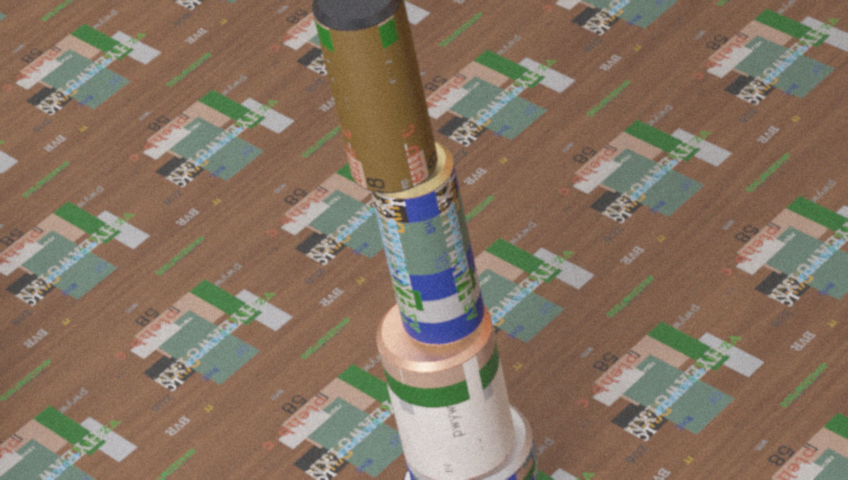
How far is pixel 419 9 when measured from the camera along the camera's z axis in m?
2.46

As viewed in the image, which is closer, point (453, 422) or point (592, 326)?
point (453, 422)

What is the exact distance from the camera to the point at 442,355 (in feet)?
6.25

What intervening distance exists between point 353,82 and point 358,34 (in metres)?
0.04

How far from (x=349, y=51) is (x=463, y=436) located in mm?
315

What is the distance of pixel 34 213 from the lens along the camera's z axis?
7.720ft

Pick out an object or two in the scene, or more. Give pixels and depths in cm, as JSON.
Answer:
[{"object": "can", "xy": [377, 92], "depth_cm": 176.2}]

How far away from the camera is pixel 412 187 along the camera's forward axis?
181.5cm

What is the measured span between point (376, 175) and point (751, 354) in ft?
1.37

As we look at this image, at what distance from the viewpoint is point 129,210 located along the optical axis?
7.668 feet

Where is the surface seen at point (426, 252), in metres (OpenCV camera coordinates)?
(0.002, 0.008, 1.852)

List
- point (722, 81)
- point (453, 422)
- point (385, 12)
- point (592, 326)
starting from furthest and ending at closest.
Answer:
1. point (722, 81)
2. point (592, 326)
3. point (453, 422)
4. point (385, 12)

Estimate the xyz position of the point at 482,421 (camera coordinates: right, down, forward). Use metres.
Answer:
(0.037, 0.116, 1.942)

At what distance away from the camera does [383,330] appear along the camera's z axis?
1930 millimetres

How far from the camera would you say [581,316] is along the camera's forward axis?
2170mm

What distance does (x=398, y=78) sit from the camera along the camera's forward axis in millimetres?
1762

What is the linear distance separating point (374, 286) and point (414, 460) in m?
0.28

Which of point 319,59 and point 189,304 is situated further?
point 319,59
